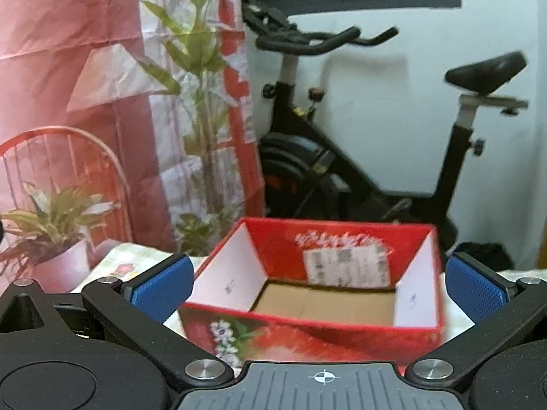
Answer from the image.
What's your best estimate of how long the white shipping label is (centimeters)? About 13.3 cm.
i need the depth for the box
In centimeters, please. About 62.9 cm.
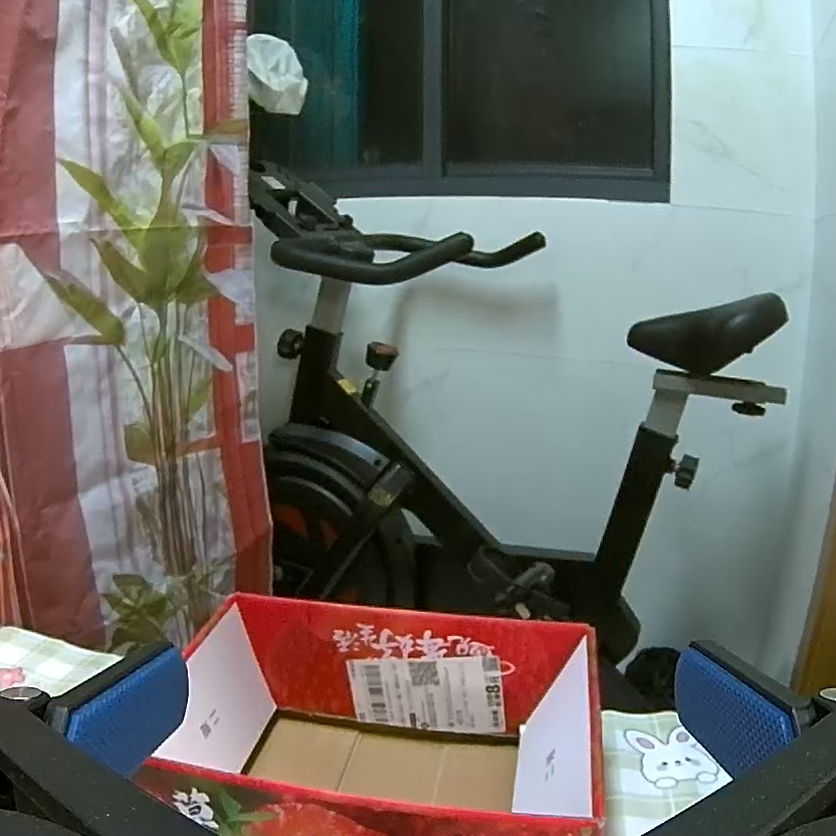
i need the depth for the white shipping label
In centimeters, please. About 63.2 cm.
